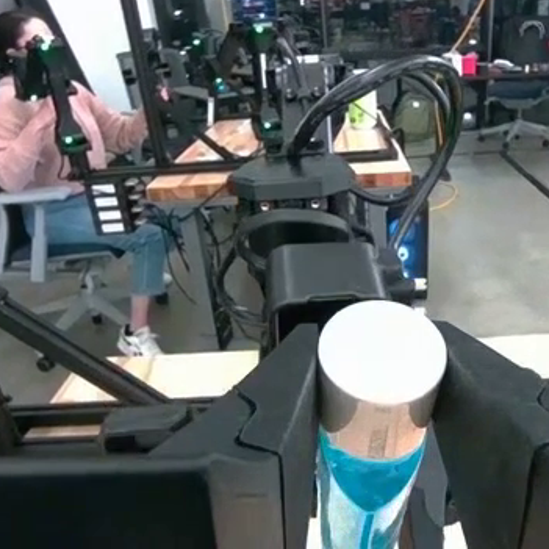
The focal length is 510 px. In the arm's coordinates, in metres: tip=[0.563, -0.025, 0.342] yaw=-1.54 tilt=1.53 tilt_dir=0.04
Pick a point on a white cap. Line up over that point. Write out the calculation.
White cap: pixel (380, 366)
Spot straight below the gripper: (382, 348)
Gap right in the picture ~ -0.001 m
Gap up in the picture ~ -0.016 m
Picture right, in the arm's axes = (cos(yaw), sin(yaw)) = (cos(-1.54), sin(-1.54)) = (0.031, -1.000)
Picture up, in the arm's axes = (-sin(yaw), cos(yaw)) = (1.000, 0.031)
Move = gap right * picture right + gap up * picture up = -0.001 * (0.031, -1.000) + (-0.016) * (1.000, 0.031) = (-0.016, 0.001) m
New position = tip + move = (0.563, -0.025) + (-0.016, 0.001) = (0.547, -0.024) m
Distance to move = sqrt((-0.016)**2 + 0.001**2) = 0.016 m
Lined up already (within 0.02 m)? 0.016 < 0.02, so yes
